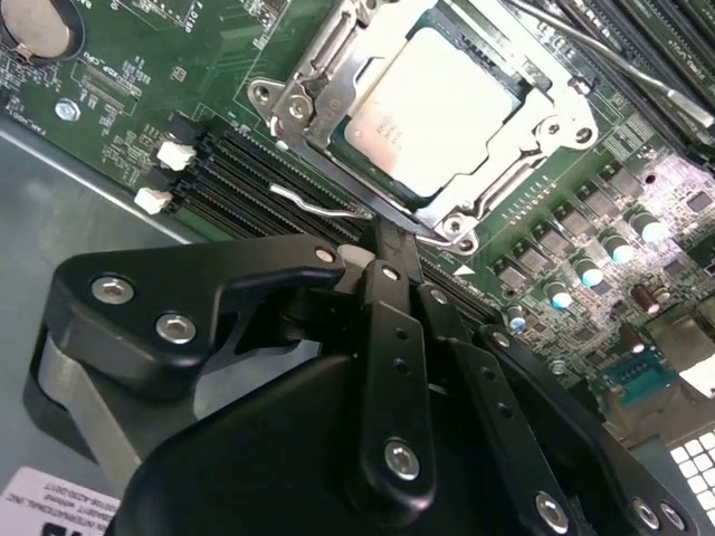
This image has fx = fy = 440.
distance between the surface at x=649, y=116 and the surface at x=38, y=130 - 21.4 centimeters
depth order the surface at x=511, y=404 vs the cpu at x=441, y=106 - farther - The cpu at x=441, y=106
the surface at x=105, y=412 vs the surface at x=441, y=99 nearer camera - The surface at x=105, y=412
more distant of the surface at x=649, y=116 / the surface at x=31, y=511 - The surface at x=649, y=116
